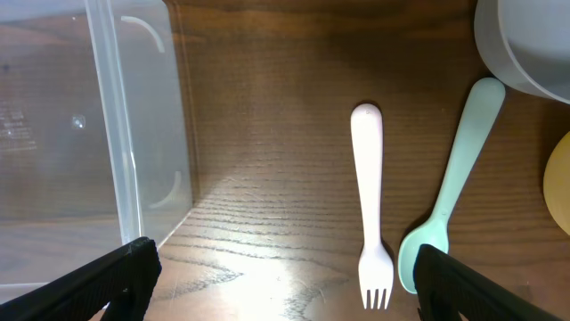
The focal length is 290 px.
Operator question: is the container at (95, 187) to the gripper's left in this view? Yes
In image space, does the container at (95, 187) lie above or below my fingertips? Above
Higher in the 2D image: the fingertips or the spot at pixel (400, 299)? The fingertips
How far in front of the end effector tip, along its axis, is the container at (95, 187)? Approx. 0.132 metres
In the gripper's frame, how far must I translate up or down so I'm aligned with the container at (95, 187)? Down: 0.048 metres
